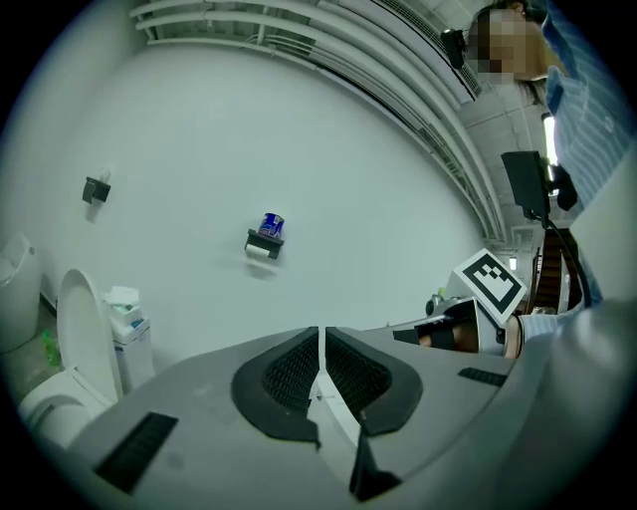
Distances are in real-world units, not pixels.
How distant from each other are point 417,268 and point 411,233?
32.8 centimetres

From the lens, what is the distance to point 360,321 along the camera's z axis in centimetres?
98.9

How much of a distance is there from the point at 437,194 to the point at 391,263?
1.137 meters

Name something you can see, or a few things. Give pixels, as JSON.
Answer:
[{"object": "holder", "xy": [264, 241]}]

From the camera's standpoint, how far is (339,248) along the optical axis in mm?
909

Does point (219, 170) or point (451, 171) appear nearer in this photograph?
point (219, 170)

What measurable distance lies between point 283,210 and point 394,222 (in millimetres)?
843

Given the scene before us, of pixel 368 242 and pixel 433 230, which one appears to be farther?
pixel 433 230

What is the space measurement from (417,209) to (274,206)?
124.9 cm

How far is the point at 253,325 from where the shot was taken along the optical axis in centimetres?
72.2

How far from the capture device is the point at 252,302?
2.367ft

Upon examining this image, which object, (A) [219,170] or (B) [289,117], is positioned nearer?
(A) [219,170]

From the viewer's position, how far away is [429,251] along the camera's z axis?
1.317m

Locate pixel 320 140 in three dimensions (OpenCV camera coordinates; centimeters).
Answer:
(0.1, -74.3, 84.4)

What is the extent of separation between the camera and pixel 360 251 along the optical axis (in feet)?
3.178

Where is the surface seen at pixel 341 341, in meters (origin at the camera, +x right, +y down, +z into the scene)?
(0.014, 0.056, 0.089)

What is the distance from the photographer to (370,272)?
1007 mm

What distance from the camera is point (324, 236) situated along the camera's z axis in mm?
869
